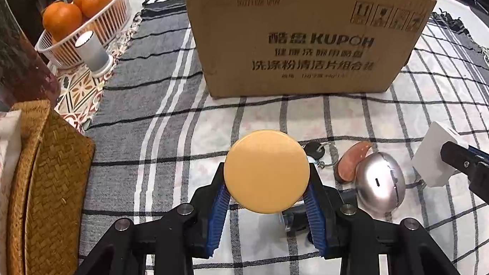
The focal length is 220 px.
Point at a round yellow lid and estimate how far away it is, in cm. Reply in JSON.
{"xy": [265, 168], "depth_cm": 9.4}
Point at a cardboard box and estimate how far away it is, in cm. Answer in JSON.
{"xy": [285, 16], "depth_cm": 16.1}
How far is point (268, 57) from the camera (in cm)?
20.0
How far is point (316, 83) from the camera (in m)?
0.24
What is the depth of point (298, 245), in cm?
17.2
